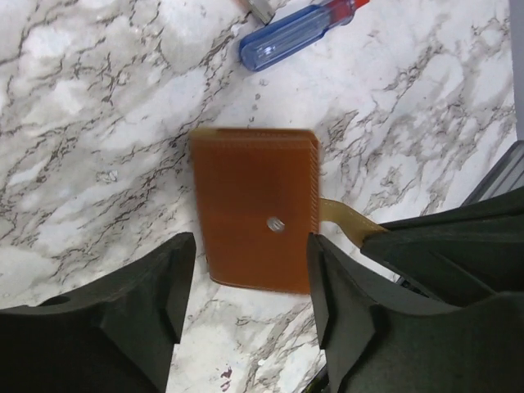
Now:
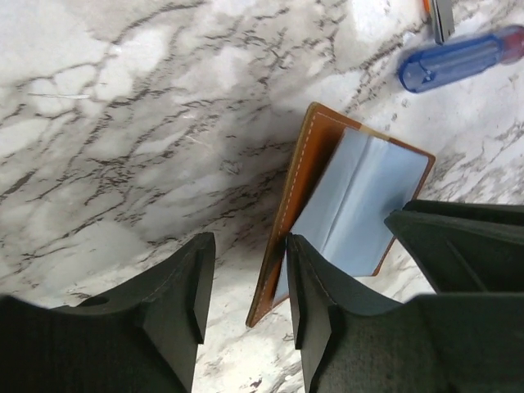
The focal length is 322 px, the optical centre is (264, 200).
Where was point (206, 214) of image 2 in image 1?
[100, 222]
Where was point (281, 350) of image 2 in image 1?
[239, 336]
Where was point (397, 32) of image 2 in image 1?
[224, 27]
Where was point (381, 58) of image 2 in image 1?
[217, 52]
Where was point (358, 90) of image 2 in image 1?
[207, 84]
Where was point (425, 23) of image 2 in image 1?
[248, 13]
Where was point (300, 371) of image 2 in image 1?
[271, 354]
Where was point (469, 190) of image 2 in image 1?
[381, 142]
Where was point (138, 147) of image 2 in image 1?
[11, 180]
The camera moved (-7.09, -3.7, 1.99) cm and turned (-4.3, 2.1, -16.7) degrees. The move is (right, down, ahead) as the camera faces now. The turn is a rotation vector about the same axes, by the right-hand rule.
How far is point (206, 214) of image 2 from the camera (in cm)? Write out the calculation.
Match in image 1: (100, 222)
Lens distortion: small
Corrected for the turn = (100, 222) rotated by (4.3, -2.1, 16.7) degrees = (89, 147)
Disparity in x = 89 − 206 = -117 px
Pixels from centre = 89 − 264 = -175 px
Depth = (focal length × move right − pixels from centre × move ahead) ÷ disparity = (322 × (-7.09) − (-175) × 1.99) ÷ (-117) = (-2282.98 − (-348.25)) ÷ (-117) = -1934.73 ÷ (-117) = 16.5 cm
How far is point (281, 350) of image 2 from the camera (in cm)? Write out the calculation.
Match in image 1: (239, 336)
Lens distortion: small
Corrected for the turn = (239, 336) rotated by (4.3, -2.1, 16.7) degrees = (194, 295)
Disparity in x = 194 − 281 = -87 px
Pixels from centre = 194 − 264 = -70 px
Depth = (focal length × move right − pixels from centre × move ahead) ÷ disparity = (322 × (-7.09) − (-70) × 1.99) ÷ (-87) = (-2282.98 − (-139.3)) ÷ (-87) = -2143.68 ÷ (-87) = 24.6 cm
